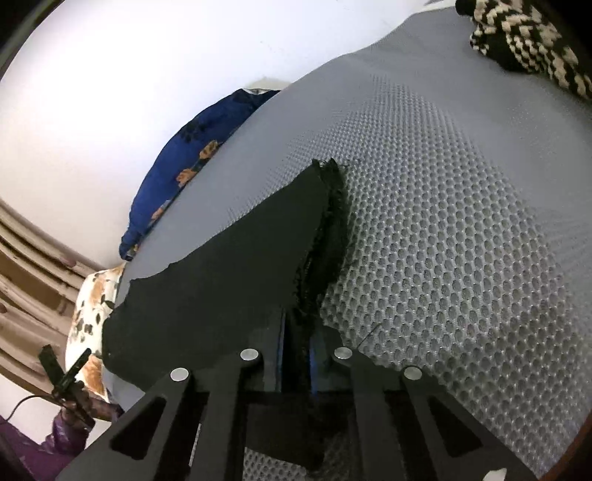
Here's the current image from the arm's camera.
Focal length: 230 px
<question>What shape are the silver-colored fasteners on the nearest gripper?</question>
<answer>They are round.</answer>
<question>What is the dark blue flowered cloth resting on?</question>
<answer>It is resting on the far edge of the grey textured surface.</answer>
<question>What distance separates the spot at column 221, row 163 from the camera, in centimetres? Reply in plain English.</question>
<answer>Roughly 40 cm.</answer>
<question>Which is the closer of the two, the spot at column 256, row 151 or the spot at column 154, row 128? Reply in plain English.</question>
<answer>The spot at column 256, row 151 is nearer the lens.</answer>
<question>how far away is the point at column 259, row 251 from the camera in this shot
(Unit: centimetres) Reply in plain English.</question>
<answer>About 18 cm from the camera.</answer>
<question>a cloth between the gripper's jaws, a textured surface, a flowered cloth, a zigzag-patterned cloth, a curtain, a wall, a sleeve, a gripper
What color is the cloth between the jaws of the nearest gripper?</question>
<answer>Black</answer>
